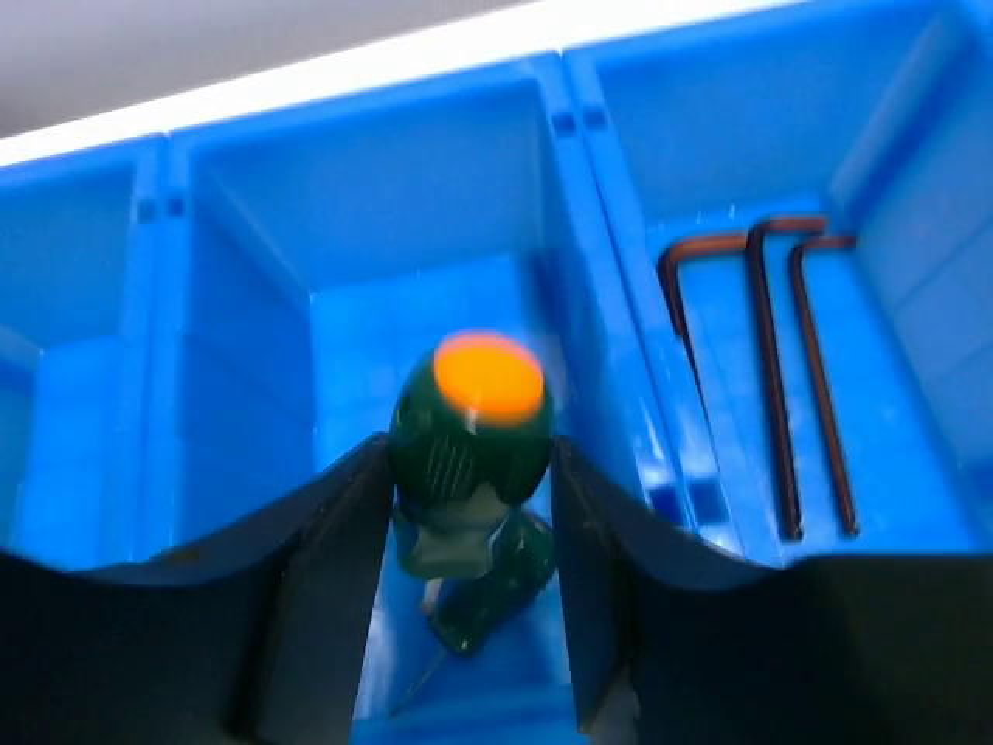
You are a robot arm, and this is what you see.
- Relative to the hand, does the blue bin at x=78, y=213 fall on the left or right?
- I'm going with left.
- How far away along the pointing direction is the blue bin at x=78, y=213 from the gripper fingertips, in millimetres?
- Around 126 mm to go.
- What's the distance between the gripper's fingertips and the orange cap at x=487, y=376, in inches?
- About 1.1 in from the orange cap at x=487, y=376.
